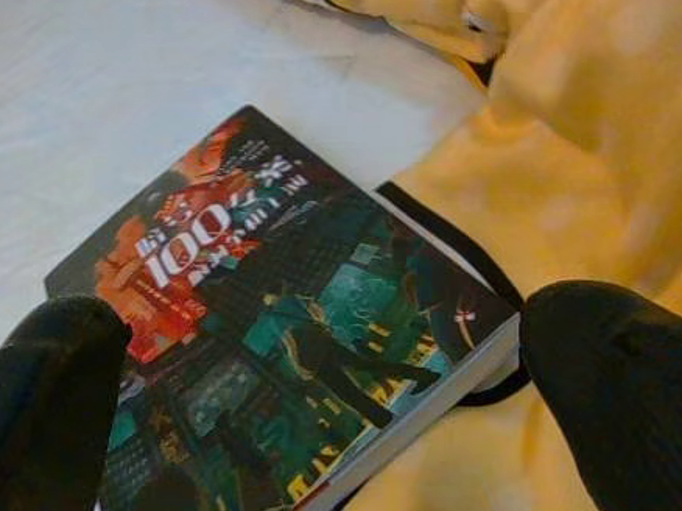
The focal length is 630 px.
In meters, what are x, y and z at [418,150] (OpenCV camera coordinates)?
(0.031, -0.043, 0.264)

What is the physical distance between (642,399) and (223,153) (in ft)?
0.833

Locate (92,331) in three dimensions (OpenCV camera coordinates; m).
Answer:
(-0.035, 0.011, 0.084)

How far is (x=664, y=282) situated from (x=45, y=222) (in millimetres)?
320

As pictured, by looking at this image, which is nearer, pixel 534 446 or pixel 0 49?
pixel 534 446

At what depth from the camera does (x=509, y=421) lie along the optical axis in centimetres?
18.1

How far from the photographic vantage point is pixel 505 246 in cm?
20.5

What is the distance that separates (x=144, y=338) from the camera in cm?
24.5

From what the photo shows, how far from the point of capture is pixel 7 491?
5.8 centimetres

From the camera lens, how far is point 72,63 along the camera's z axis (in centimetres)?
49.0

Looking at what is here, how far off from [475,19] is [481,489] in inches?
6.17

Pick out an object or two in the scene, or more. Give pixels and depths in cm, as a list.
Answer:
- paperback book [268,365]: 20.9 cm

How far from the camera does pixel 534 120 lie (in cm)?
19.5

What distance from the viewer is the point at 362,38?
334 mm

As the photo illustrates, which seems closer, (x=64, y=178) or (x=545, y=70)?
(x=545, y=70)

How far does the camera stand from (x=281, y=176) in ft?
0.885

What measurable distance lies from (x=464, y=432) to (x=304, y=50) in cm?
24.5

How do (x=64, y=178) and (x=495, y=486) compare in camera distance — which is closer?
(x=495, y=486)
